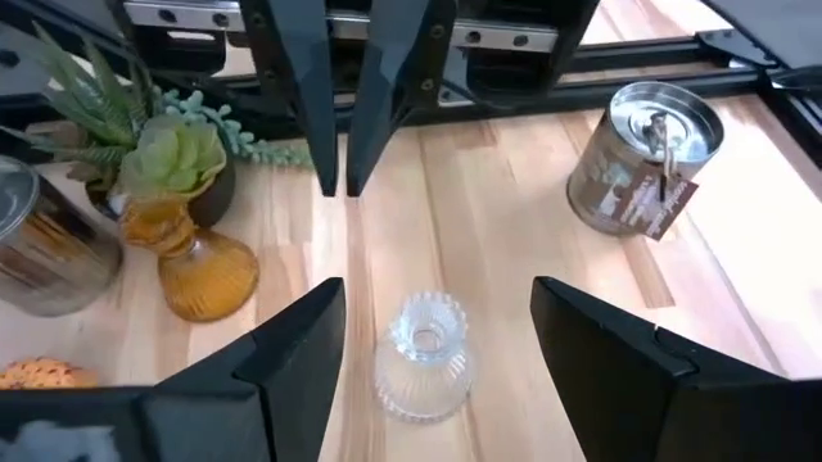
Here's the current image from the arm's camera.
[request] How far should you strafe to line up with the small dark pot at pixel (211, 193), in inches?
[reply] left 6.1
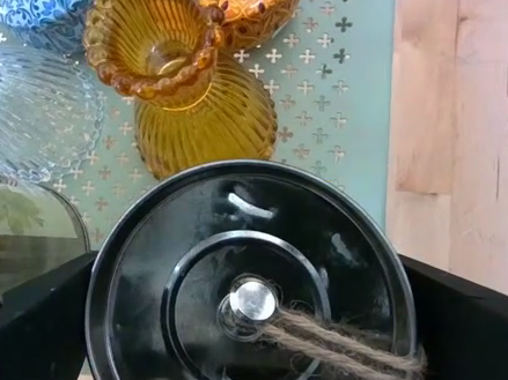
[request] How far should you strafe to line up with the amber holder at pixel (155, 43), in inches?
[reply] left 1.0
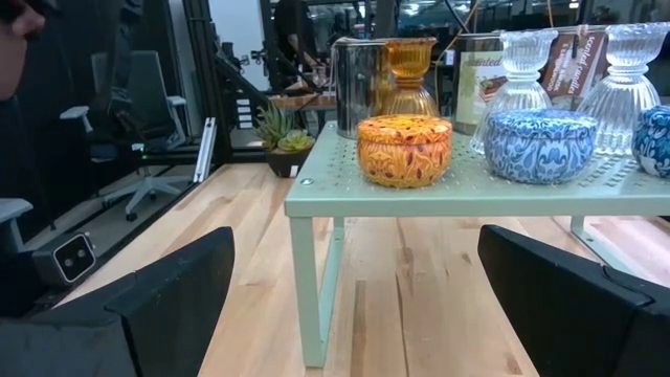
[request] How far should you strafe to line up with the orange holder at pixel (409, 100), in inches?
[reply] right 1.9
